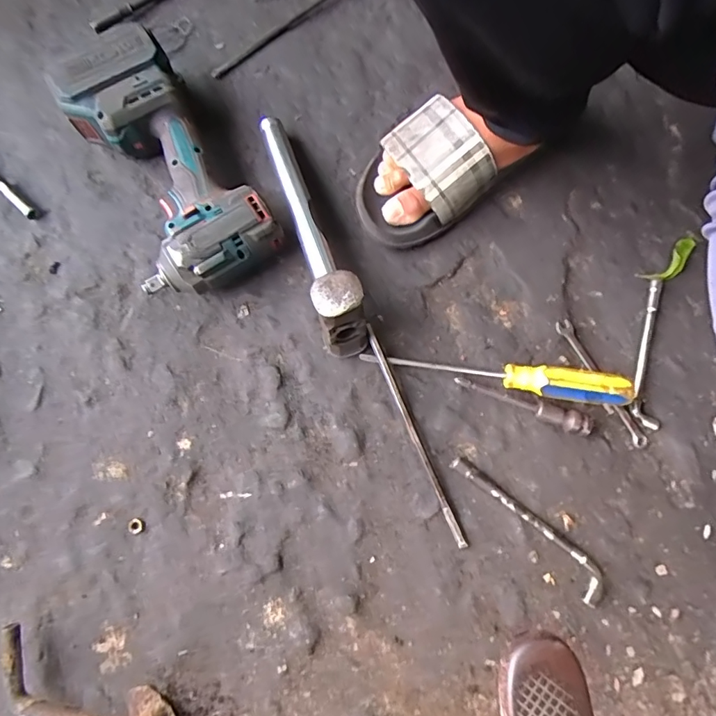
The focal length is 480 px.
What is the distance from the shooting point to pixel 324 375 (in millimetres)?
472

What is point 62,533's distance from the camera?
435mm

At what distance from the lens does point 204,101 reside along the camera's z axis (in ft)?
1.672

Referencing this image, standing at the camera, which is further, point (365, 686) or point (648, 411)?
point (648, 411)

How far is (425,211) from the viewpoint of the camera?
0.486 metres

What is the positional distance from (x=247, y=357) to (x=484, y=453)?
25.0 centimetres

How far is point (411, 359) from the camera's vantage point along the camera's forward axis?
1.546 feet

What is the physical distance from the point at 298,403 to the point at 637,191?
0.439 meters

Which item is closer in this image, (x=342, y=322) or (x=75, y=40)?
(x=342, y=322)

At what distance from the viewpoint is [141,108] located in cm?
45.5

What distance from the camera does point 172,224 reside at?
455 mm

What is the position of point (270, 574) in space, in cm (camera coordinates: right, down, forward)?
(-7.9, 19.5, 43.2)

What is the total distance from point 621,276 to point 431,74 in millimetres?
314

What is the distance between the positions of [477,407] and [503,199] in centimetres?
23.2

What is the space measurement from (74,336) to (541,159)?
0.523 metres

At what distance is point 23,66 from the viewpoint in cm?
53.2

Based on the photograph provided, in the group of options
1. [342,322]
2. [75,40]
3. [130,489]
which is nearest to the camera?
[342,322]

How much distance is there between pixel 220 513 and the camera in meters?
0.447

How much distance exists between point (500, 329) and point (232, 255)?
0.273 metres

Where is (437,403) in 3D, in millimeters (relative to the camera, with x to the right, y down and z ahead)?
(78, 44, 468)

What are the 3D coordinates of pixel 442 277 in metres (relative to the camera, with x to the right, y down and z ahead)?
(0.087, -0.083, 0.496)

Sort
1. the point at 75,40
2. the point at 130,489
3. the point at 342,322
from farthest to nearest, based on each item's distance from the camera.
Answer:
the point at 75,40
the point at 130,489
the point at 342,322

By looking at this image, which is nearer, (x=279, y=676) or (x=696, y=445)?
(x=279, y=676)
